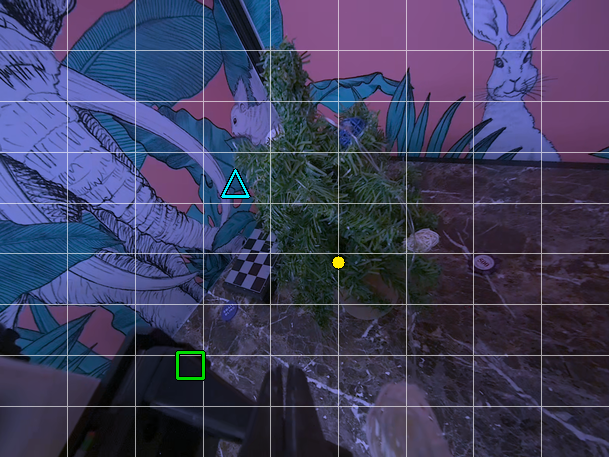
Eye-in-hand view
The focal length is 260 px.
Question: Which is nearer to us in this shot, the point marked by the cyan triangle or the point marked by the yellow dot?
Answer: It looks like the point marked by the yellow dot is nearer.

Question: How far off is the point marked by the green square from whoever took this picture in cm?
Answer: Roughly 10.2 cm from the viewpoint.

